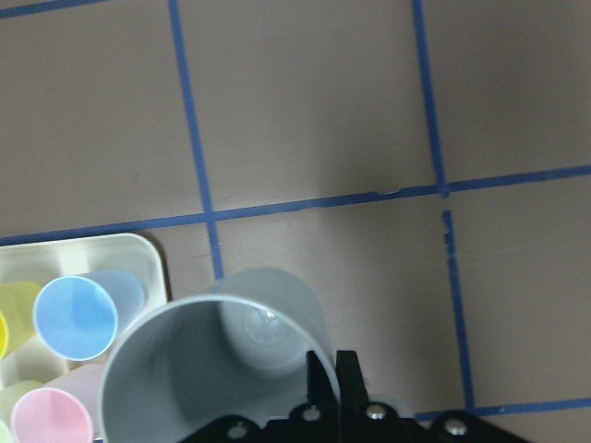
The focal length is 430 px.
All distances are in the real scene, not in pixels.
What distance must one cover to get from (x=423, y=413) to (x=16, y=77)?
554mm

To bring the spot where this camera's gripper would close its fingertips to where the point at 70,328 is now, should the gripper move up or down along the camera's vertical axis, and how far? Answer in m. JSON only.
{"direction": "down", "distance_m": 0.038}

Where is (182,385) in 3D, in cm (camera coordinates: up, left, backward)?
(-6.9, 5.0, -18.3)

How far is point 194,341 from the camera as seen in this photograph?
20.2 centimetres

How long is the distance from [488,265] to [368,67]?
0.761ft

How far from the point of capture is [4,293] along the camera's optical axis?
398mm

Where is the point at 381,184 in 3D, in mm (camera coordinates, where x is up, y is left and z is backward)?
(40, -85, -433)

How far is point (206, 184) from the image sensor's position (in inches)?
17.45

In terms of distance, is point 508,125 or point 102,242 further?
point 102,242

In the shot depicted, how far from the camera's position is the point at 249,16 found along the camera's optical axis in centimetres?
42.7

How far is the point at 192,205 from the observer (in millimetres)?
446

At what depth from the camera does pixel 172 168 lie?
444 millimetres

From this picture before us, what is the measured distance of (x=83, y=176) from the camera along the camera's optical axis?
1.477 feet

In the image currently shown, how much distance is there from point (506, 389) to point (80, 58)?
557 millimetres

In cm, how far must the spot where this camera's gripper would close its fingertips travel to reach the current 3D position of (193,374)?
6.9

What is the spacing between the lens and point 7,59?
1.459 ft

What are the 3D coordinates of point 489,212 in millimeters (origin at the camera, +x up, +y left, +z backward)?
(11, -192, -429)

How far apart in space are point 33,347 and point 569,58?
0.628m

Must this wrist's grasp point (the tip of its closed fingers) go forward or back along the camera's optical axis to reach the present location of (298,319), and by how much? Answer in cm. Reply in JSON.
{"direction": "back", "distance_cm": 1.9}

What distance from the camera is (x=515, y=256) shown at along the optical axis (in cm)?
43.0

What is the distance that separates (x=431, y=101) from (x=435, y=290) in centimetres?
19.0

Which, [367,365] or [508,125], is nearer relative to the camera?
[508,125]

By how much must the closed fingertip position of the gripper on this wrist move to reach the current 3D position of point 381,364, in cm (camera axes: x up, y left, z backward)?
(-9.0, -7.5, -28.8)

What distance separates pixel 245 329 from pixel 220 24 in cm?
33.0
